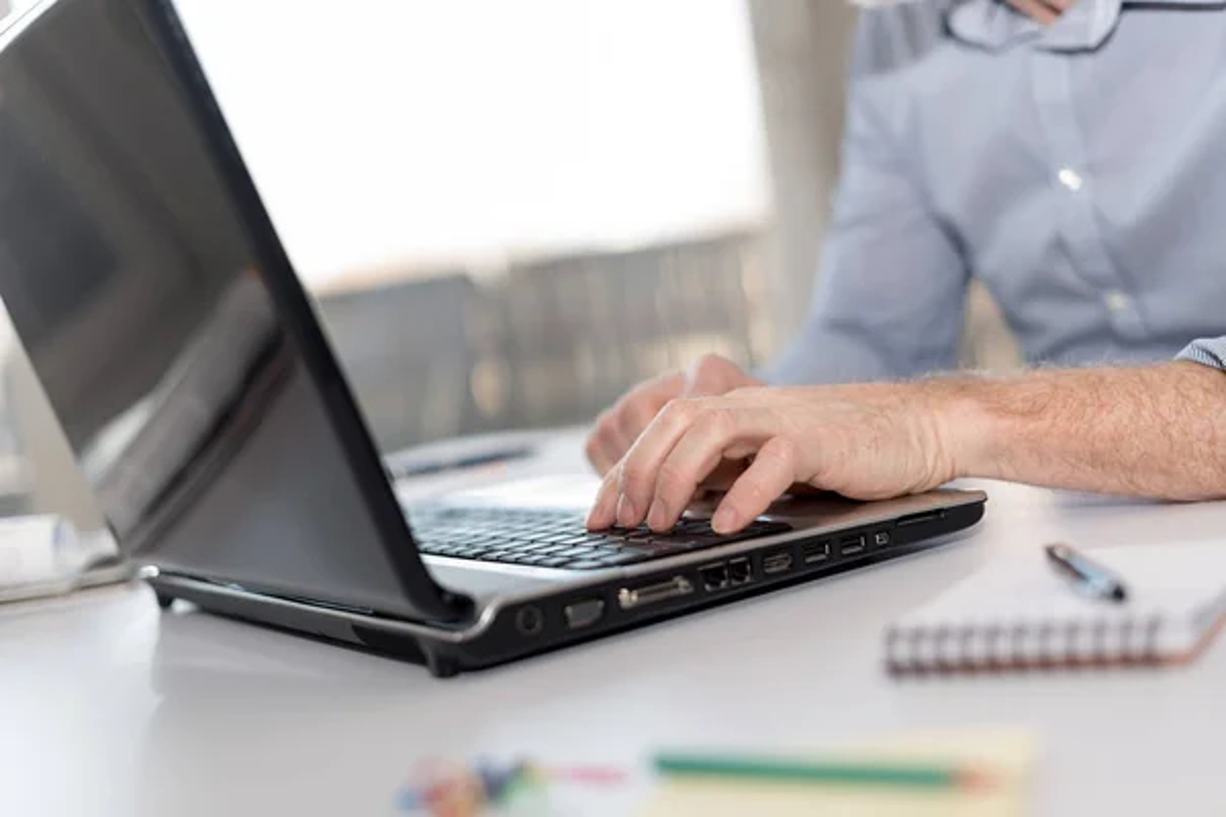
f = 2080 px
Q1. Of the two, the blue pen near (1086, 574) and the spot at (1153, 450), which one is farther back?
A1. the spot at (1153, 450)

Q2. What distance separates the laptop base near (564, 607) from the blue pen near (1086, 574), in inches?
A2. roughly 9 inches

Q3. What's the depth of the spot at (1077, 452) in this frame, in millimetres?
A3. roughly 1100 millimetres

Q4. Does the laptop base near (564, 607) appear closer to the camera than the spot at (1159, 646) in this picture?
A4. no

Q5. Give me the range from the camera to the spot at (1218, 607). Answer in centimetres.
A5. roughly 82 centimetres

